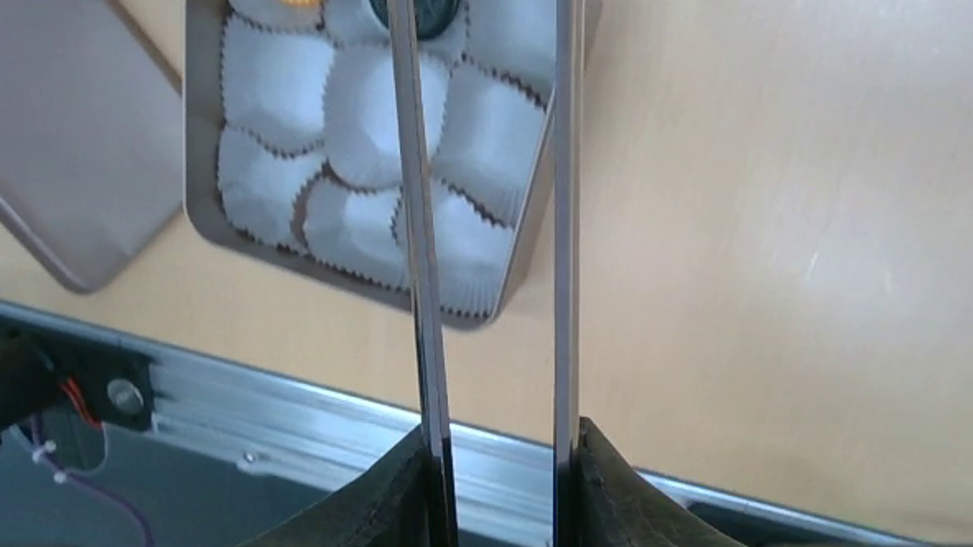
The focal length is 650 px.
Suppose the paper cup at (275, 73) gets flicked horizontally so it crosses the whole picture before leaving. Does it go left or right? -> Right
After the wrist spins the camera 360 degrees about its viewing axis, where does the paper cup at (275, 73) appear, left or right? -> Left
